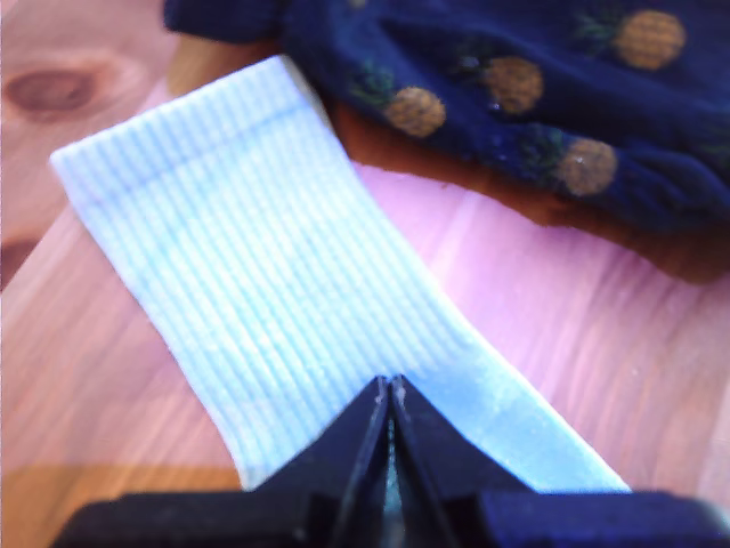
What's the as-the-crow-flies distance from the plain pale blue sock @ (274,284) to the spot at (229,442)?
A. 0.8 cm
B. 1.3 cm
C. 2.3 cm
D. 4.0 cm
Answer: D
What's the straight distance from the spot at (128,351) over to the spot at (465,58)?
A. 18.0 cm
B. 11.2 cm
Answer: B
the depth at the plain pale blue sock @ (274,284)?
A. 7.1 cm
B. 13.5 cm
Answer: B
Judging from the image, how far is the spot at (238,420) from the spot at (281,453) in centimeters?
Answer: 1.3 cm
